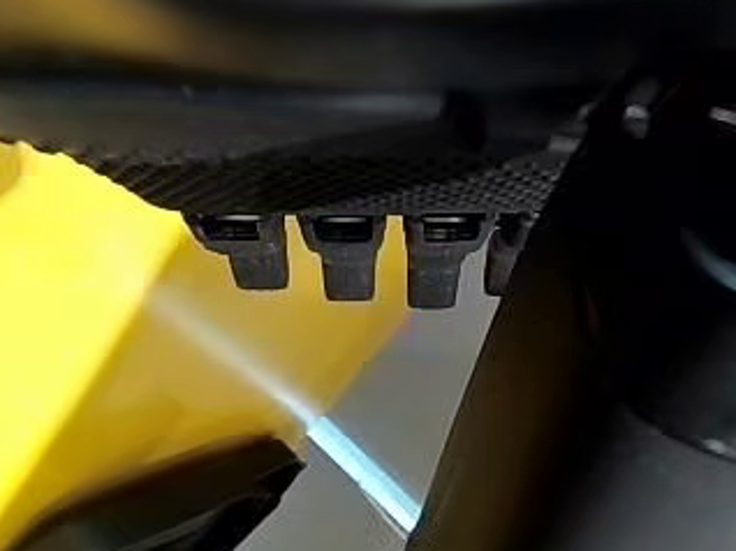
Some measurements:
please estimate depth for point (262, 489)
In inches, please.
19.7 inches.
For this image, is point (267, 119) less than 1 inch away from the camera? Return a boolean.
False
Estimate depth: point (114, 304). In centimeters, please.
29.3 centimeters.
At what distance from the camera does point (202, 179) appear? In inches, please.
3.2 inches.
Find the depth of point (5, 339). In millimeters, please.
262 millimeters.
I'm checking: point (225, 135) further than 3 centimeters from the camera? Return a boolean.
True
